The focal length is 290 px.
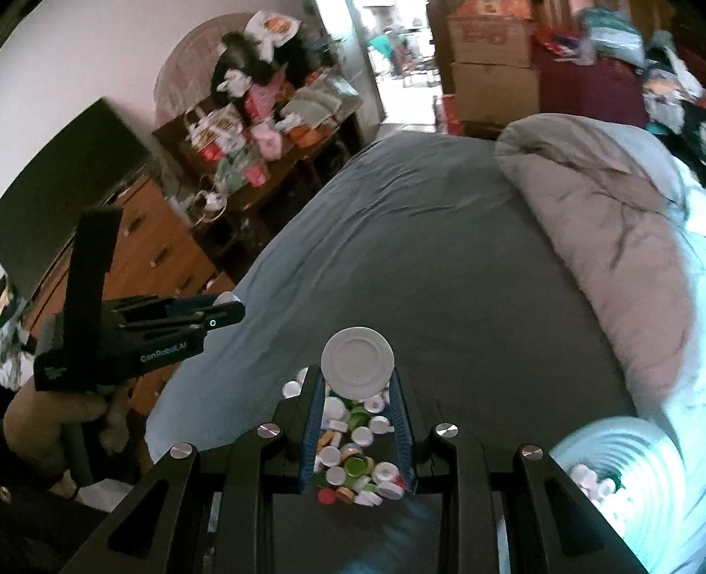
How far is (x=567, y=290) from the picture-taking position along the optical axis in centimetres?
45.5

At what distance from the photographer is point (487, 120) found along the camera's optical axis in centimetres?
110.7

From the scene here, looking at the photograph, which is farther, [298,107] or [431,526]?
[298,107]

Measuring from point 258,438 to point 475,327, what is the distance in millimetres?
460

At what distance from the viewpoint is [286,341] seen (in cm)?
52.8

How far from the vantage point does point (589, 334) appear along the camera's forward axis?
1.276 ft

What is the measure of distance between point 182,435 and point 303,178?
126.0 centimetres

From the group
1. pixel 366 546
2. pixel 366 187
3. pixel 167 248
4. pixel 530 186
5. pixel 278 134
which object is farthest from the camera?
pixel 278 134

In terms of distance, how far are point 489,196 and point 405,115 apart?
2207mm

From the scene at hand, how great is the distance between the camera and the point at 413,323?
0.498 meters

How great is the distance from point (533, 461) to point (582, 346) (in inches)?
18.84

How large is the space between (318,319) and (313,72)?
1.612 metres

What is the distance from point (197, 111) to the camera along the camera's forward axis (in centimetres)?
107.8

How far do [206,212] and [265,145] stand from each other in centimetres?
45.3

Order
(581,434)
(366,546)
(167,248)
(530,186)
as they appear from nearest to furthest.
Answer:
(581,434) < (366,546) < (530,186) < (167,248)

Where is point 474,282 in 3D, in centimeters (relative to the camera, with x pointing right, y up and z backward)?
(23.2, 1.0, -52.4)

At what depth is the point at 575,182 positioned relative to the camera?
51.9 centimetres

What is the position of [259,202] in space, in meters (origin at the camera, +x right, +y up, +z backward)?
(-0.410, 0.375, -1.199)

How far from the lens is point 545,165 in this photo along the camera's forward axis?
1.860ft

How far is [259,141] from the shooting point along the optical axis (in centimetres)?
126.7

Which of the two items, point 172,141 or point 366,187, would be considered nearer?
point 366,187

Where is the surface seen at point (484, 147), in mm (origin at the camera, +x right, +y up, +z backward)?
(449, 482, -836)

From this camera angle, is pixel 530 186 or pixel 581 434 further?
pixel 530 186
